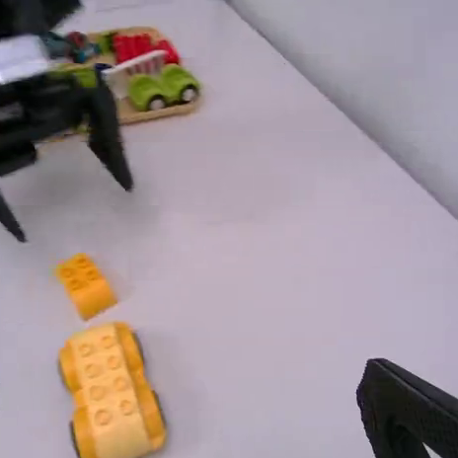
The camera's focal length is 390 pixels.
Laterally, the block near (88, 288) lies away from the gripper tips by 7.5 centimetres to the left.
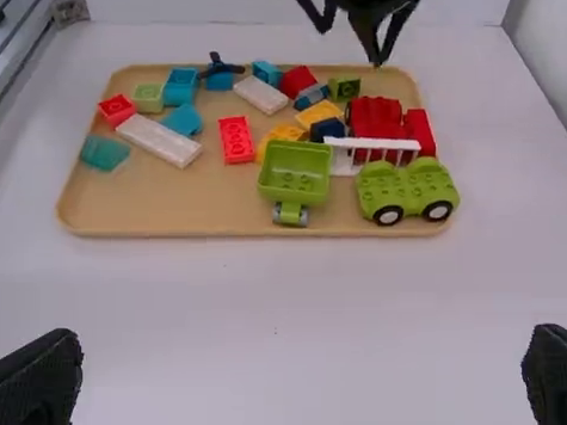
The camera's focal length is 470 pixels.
Laterally, the yellow block near (324, 110) lies away from the gripper tips by 2.0 centimetres to the right.
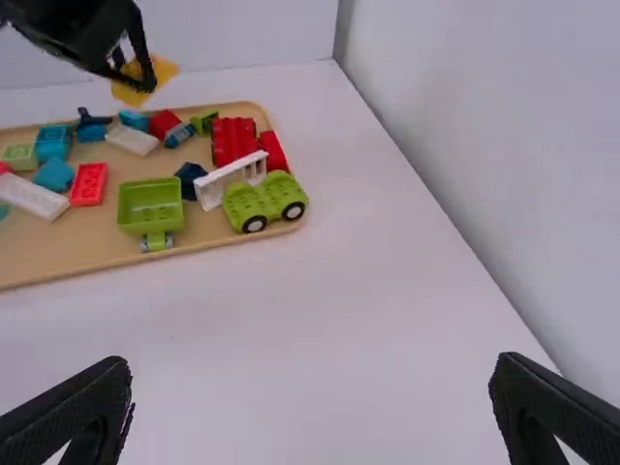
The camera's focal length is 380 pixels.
Laterally, the green toy vehicle near (149, 202) lies away from the gripper tips by 18.3 centimetres to the left.
